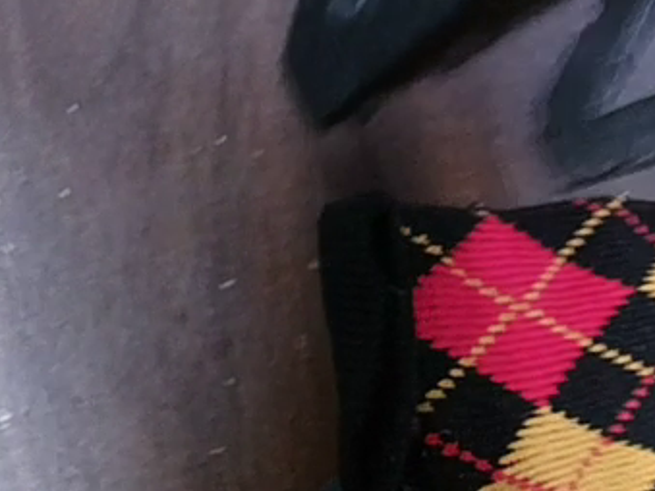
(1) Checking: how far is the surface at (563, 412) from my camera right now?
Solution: About 4.7 inches
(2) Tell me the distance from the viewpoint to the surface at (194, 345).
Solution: About 4.2 inches
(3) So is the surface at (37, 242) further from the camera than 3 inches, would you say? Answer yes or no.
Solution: Yes
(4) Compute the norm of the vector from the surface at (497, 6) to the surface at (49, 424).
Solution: About 3.5 inches
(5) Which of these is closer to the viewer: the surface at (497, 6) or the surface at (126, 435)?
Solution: The surface at (497, 6)
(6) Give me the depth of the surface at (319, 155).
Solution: About 4.9 inches
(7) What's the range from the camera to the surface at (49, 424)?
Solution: About 3.8 inches
